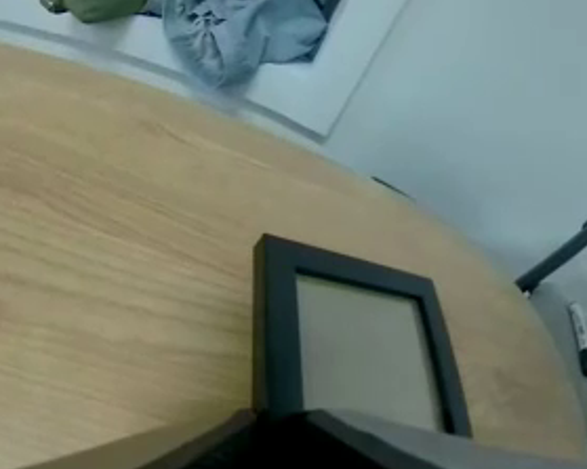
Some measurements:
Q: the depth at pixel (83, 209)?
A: 15.0cm
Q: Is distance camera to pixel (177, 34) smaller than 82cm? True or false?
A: True
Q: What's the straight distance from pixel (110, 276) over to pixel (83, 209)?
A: 4.6cm
